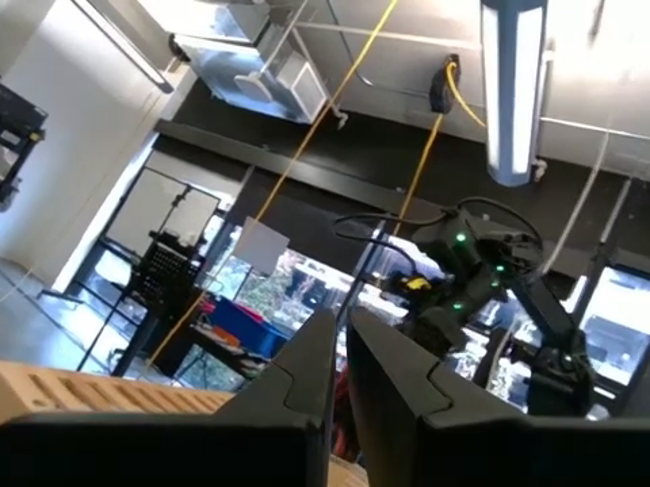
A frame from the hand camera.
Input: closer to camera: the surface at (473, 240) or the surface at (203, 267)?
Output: surface at (473, 240)
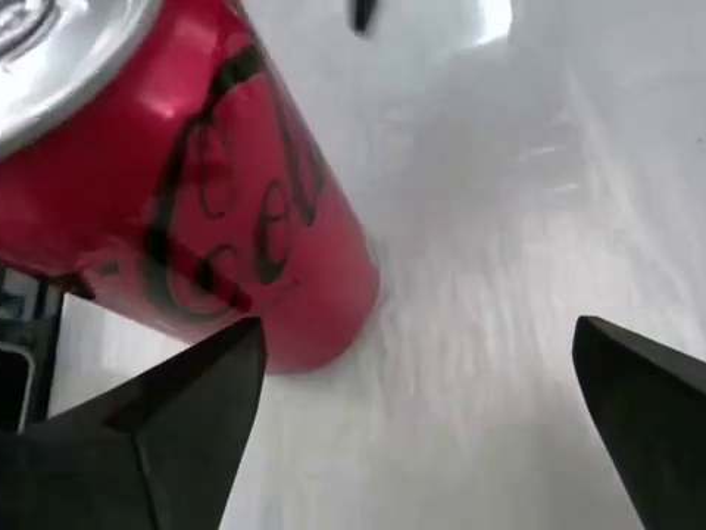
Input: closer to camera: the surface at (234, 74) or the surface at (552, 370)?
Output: surface at (234, 74)
